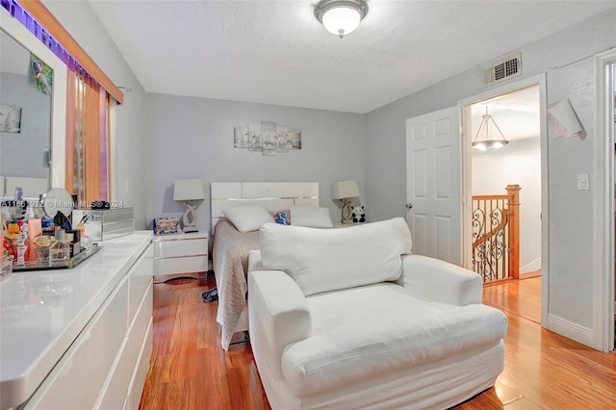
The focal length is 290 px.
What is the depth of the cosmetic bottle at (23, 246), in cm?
108.3
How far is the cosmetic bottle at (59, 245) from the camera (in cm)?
110.8
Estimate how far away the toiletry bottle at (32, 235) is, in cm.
114.7
